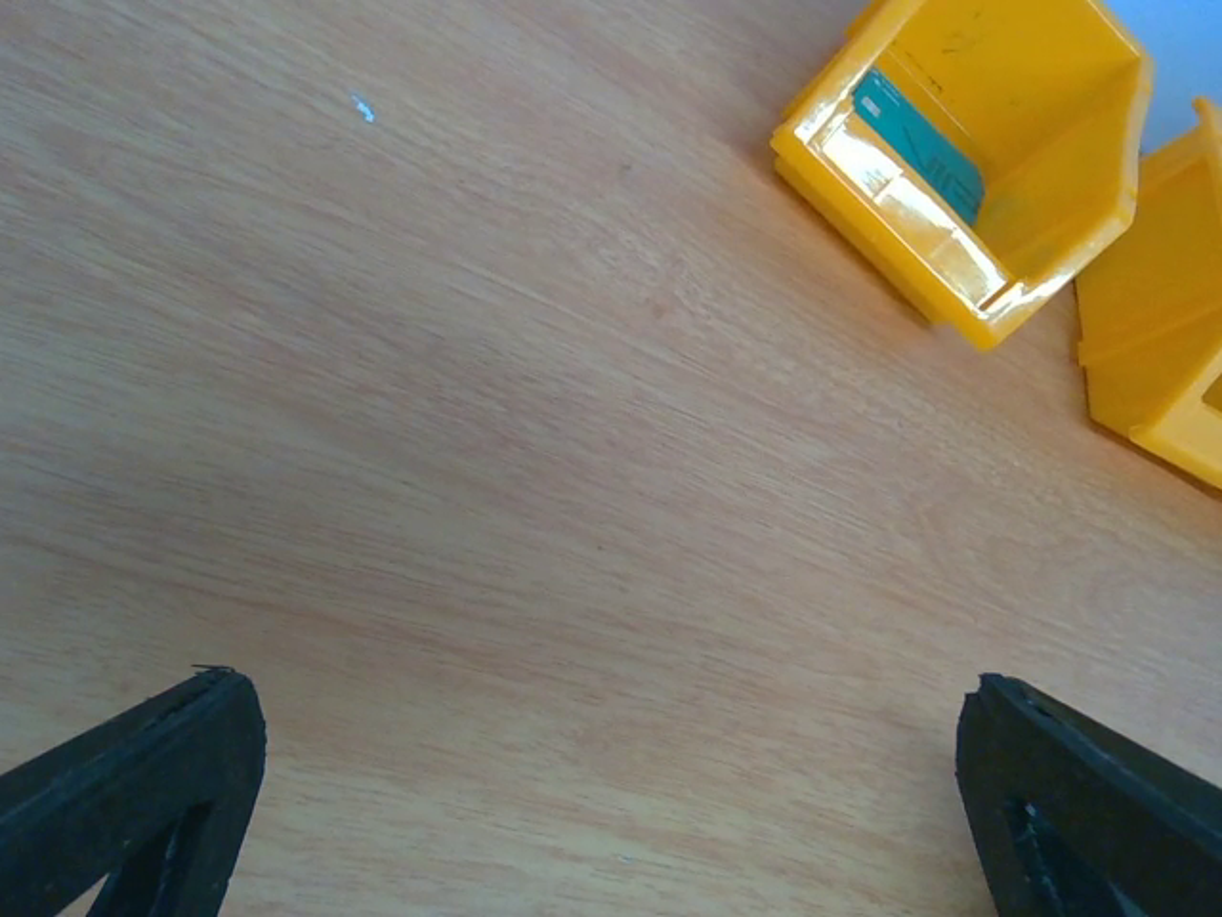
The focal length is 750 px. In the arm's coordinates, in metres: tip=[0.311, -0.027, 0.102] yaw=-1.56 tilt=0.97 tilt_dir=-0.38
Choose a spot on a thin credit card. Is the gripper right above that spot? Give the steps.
Thin credit card: pixel (888, 113)
Going straight down, the gripper lands at: (410, 743)
Gap right in the picture ≈ 0.195 m
Gap up in the picture ≈ 0.289 m
Picture right, in the arm's axes = (cos(yaw), sin(yaw)) = (cos(-1.56), sin(-1.56)) = (0.011, -1.000)
Picture up, in the arm's axes = (-sin(yaw), cos(yaw)) = (1.000, 0.011)
Move = gap right × picture right + gap up × picture up = 0.195 × (0.011, -1.000) + 0.289 × (1.000, 0.011) = (0.291, -0.192) m
New position = tip + move = (0.311, -0.027) + (0.291, -0.192) = (0.602, -0.219) m
Length of the move = √(0.291² + (-0.192)²) = 0.349 m
Lined up (within 0.02 m)? 0.349 ≥ 0.02, so no
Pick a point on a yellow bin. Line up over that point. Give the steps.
Yellow bin: pixel (1024, 94)
Going straight down, the gripper lands at: (410, 743)
Gap right in the picture ≈ 0.259 m
Gap up in the picture ≈ 0.306 m
Picture right, in the arm's axes = (cos(yaw), sin(yaw)) = (cos(-1.56), sin(-1.56)) = (0.011, -1.000)
Picture up, in the arm's axes = (-sin(yaw), cos(yaw)) = (1.000, 0.011)
Move = gap right × picture right + gap up × picture up = 0.259 × (0.011, -1.000) + 0.306 × (1.000, 0.011) = (0.309, -0.256) m
New position = tip + move = (0.311, -0.027) + (0.309, -0.256) = (0.620, -0.283) m
Length of the move = √(0.309² + (-0.256)²) = 0.401 m
Lined up before the move (within 0.02 m)? 0.401 ≥ 0.02, so no
